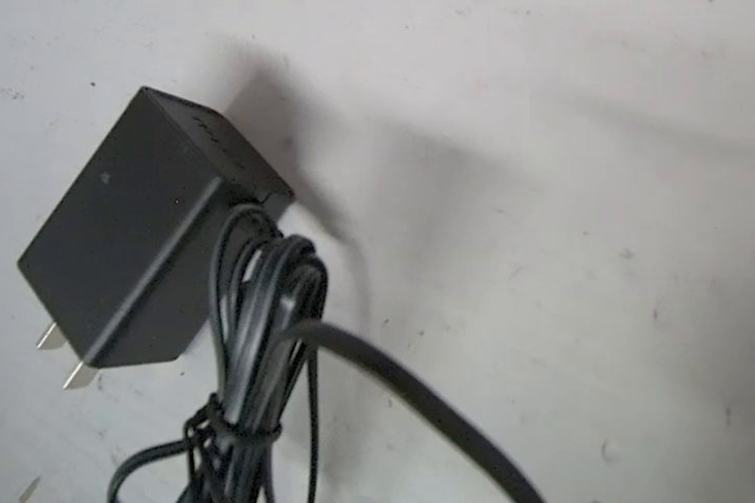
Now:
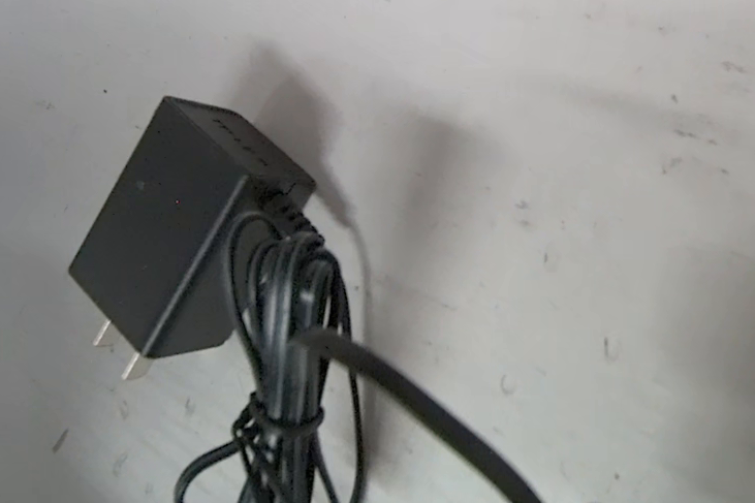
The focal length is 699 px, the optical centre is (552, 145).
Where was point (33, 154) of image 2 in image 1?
out of view
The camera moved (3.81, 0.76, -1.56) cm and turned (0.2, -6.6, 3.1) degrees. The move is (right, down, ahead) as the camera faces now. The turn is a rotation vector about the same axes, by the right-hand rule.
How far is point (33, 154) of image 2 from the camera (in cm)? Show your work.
In image 1: out of view, so can't triangulate
Estimated depth: about 24.1 cm
